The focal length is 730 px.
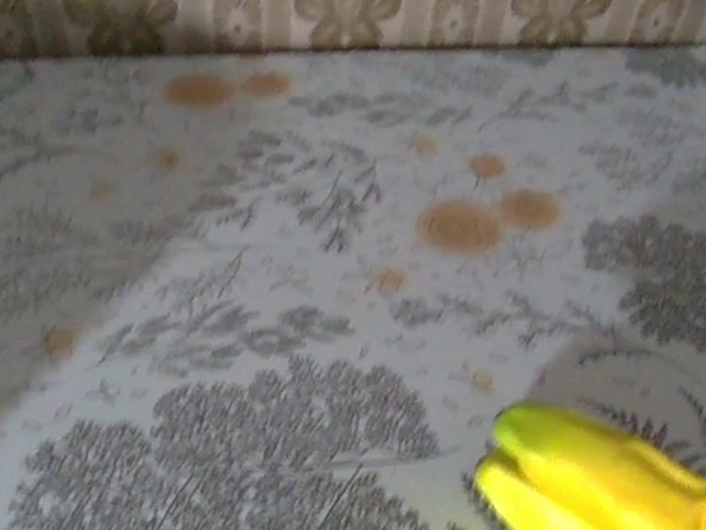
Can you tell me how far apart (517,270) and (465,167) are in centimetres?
8.0

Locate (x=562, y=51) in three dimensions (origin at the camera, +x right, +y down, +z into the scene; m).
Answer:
(0.139, -0.141, 0.508)

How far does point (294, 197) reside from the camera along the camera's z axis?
0.38 m

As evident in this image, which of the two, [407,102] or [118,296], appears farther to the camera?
[407,102]

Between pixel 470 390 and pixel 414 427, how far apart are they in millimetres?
31

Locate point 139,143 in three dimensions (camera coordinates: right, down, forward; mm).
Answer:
(-116, -66, 400)

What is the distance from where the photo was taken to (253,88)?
447mm

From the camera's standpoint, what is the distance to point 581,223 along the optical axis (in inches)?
14.88

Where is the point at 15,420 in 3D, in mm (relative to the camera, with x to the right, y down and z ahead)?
(-129, 59, 268)

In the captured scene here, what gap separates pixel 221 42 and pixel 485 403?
1.017 ft

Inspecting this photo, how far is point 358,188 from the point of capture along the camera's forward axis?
38.5 cm

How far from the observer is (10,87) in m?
0.43

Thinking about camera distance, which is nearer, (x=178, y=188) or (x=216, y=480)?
(x=216, y=480)

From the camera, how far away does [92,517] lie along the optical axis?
242 millimetres

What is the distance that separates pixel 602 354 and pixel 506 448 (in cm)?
10.3

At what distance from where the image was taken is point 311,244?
13.87 inches

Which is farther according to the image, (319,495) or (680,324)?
(680,324)

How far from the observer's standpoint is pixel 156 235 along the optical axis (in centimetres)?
34.8

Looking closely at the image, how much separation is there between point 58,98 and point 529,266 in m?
0.28

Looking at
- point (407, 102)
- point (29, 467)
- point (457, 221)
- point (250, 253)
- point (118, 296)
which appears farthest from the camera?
point (407, 102)

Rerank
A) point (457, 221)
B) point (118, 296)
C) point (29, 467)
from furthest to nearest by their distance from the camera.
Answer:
point (457, 221) > point (118, 296) > point (29, 467)

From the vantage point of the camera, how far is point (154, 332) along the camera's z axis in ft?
1.00

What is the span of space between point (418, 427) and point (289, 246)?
11.4 centimetres
